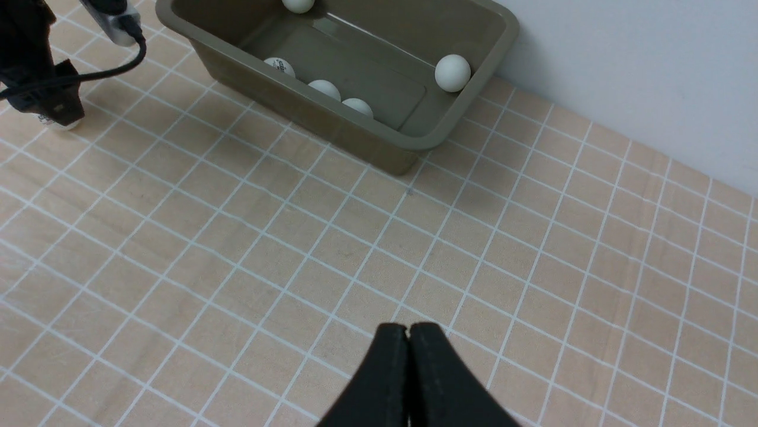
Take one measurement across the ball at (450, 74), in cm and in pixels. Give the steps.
Physical span: about 3.9 cm
Edges: (441, 88), (463, 58)
Apparent span = sqrt((463 - 441)^2 + (88 - 58)^2) = 37 px
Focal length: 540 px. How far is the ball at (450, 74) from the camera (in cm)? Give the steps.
Depth = focal length * physical span / apparent span = 540 * 3.9 / 37 = 56.9 cm
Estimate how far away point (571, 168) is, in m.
0.58
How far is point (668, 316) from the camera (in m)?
0.50
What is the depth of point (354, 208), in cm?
51.9
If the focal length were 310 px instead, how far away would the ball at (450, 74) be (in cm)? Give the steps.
Depth = focal length * physical span / apparent span = 310 * 3.9 / 37 = 32.7 cm
